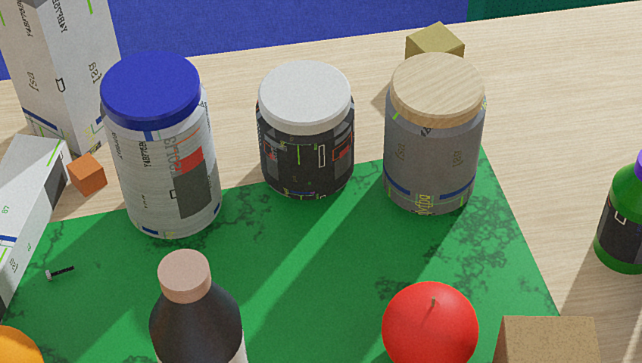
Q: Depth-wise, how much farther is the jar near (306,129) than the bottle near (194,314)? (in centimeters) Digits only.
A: 18.5
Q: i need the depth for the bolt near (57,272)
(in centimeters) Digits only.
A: 78.8
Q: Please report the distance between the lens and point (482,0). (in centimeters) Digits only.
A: 209.0
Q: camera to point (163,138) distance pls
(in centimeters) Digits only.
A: 71.7
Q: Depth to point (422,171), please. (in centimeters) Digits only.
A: 77.6
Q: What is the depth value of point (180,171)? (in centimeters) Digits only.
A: 74.9
